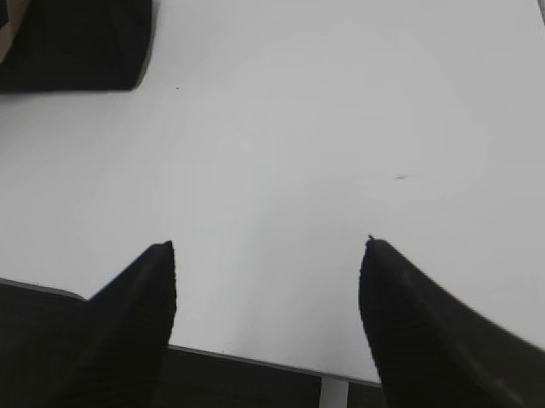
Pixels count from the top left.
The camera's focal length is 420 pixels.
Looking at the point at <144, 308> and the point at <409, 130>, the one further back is the point at <409, 130>.
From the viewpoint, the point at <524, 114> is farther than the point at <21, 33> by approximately 2.7 inches.
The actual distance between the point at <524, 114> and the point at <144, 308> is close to 18.9 inches.
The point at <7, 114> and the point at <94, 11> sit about 5.7 inches from each other.
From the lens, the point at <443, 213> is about 15.4 inches away.
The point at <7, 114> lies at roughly 16.7 inches from the camera.
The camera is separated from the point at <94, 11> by 14.7 inches.
